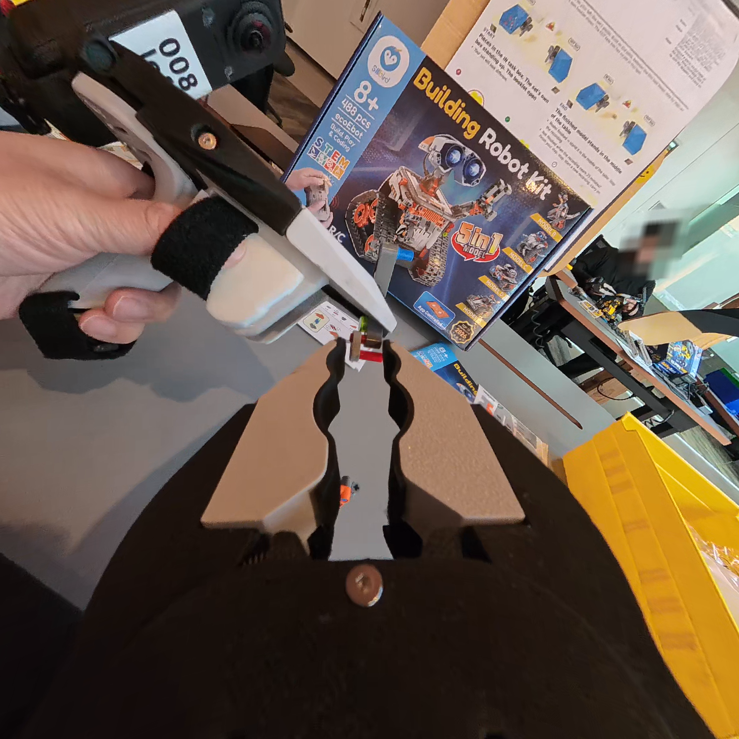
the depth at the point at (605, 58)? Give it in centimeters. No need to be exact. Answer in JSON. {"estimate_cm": 38}
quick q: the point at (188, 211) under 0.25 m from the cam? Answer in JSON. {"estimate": true}
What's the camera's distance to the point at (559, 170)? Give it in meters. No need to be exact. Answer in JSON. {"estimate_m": 0.42}
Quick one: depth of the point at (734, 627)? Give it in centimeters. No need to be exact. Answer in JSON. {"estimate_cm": 21}
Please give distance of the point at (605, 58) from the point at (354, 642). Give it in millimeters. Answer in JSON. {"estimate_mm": 604}
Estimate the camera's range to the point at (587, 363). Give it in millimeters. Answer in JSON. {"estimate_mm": 2276}
